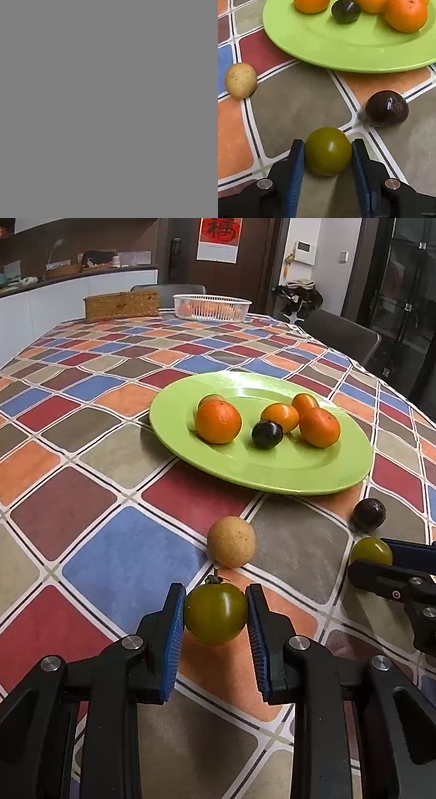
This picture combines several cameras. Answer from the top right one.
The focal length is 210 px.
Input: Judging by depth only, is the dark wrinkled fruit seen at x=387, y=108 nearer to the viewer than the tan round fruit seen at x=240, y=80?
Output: Yes.
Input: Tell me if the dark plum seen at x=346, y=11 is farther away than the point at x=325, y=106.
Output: Yes.
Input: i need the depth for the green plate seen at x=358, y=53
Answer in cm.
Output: About 15.4 cm.
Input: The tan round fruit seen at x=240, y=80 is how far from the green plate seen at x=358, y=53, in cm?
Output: About 9.4 cm.
